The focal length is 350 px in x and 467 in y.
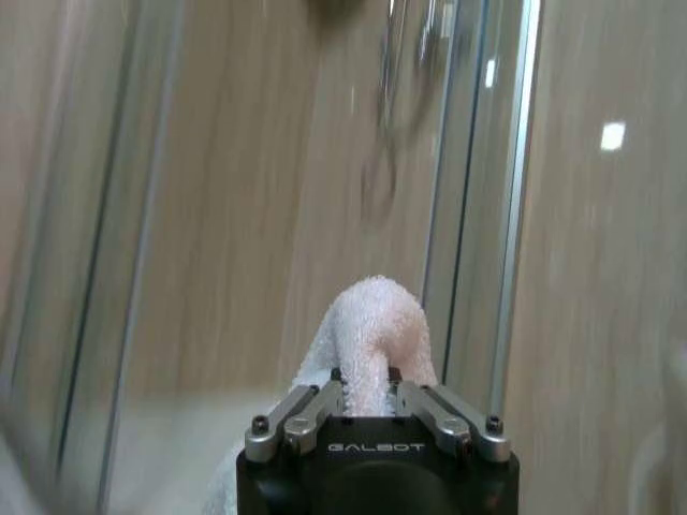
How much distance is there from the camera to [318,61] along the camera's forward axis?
0.840 m
